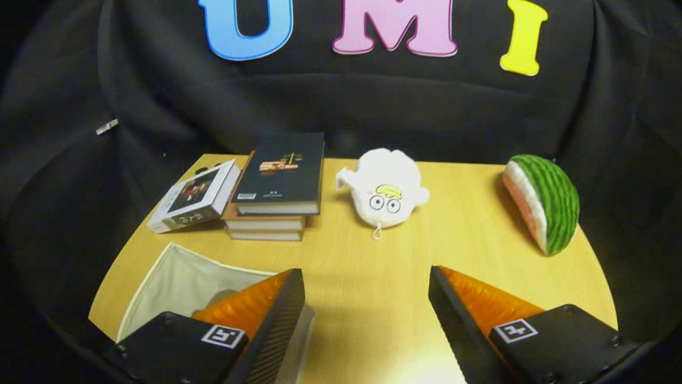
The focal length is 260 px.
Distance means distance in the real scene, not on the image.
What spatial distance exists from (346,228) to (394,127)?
0.423 m

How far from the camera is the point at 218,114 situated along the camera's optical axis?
2.503 feet

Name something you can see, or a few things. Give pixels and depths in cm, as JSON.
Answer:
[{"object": "wooden table", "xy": [377, 318], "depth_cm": 37.6}, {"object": "white fabric storage box", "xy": [184, 283], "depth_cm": 31.5}, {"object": "small white box", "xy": [195, 197], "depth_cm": 51.2}, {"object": "white plush toy", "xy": [383, 189], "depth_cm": 50.4}, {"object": "watermelon-slice toy", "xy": [545, 201], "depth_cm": 39.4}]

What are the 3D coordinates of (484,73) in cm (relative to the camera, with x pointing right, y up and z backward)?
(42.9, 40.9, -61.2)

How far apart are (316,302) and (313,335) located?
0.073 meters

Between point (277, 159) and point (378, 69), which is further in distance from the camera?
point (378, 69)

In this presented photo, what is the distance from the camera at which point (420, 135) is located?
2.586 feet

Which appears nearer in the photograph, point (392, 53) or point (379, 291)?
point (379, 291)

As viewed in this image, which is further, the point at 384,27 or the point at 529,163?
the point at 384,27

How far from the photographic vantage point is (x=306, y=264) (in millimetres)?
480

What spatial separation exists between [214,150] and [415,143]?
73.2cm

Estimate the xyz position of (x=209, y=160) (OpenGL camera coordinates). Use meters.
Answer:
(-0.482, 0.121, -0.846)

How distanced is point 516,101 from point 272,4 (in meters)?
0.842

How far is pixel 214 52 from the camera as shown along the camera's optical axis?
607mm

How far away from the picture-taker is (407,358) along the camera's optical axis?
30.7cm

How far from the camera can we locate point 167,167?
910mm

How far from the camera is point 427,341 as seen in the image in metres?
0.327

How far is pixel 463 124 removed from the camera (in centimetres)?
74.9
